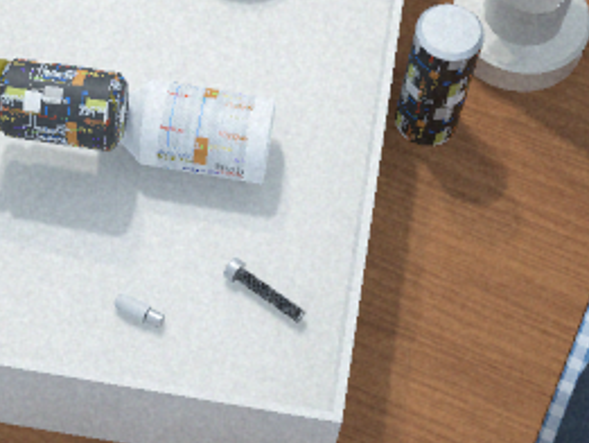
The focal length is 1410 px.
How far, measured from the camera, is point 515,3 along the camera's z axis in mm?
1141

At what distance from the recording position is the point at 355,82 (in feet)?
3.999

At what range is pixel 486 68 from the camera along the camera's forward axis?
1.212 m

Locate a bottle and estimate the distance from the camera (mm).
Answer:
[199, 129], 1111 mm

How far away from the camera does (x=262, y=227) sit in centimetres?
114.7

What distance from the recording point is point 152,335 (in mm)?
1096

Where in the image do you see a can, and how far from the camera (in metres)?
[438,73], 1.098 metres

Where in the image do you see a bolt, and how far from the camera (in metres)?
[262,288], 1.106 metres
